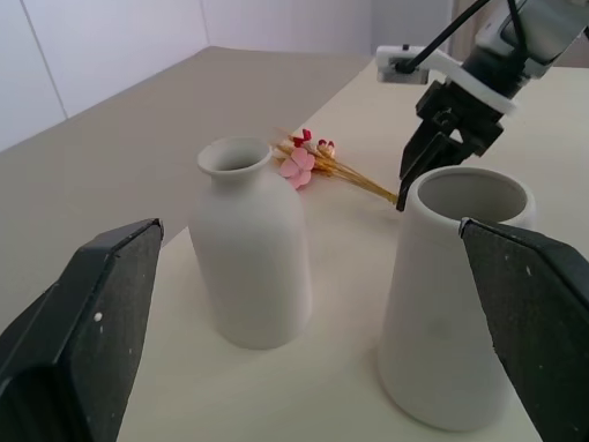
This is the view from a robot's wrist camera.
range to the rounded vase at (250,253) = 27.3 cm
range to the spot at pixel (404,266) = 23.0 cm
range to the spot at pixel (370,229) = 41.9 cm
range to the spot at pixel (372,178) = 48.4 cm
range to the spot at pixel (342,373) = 30.1 cm
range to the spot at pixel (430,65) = 36.0 cm
